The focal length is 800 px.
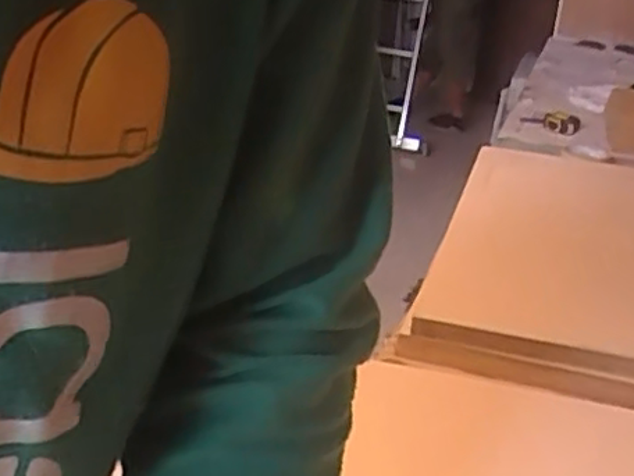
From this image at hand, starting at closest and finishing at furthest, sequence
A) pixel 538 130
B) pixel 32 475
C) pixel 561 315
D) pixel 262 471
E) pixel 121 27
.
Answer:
pixel 121 27 → pixel 32 475 → pixel 262 471 → pixel 561 315 → pixel 538 130

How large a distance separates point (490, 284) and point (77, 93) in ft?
3.535

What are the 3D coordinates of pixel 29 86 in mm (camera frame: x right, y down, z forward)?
(-67, -36, 192)

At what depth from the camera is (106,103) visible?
0.688 ft

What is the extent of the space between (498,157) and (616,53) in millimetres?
1500

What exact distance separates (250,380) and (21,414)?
104 millimetres

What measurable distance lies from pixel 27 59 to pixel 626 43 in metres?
2.792

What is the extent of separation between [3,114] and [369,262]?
175 mm

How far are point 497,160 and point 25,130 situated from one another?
4.049 ft

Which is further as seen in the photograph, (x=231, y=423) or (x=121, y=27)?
(x=231, y=423)

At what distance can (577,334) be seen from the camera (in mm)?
1037

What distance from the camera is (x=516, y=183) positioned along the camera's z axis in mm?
1318

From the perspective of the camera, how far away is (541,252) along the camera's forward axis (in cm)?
118.9

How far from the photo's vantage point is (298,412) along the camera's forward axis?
1.055 feet

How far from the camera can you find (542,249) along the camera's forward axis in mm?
1193

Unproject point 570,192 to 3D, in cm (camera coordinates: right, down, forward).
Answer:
(39.7, -7.1, 123.4)

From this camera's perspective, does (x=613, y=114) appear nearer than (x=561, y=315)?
No

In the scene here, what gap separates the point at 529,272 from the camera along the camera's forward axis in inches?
46.54

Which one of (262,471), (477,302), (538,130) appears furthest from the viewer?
(538,130)

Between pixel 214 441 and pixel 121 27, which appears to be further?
pixel 214 441

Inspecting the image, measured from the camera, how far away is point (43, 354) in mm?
230

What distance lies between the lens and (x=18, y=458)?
0.245 m

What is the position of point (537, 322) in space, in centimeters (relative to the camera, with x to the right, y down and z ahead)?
(31.1, 11.9, 111.4)
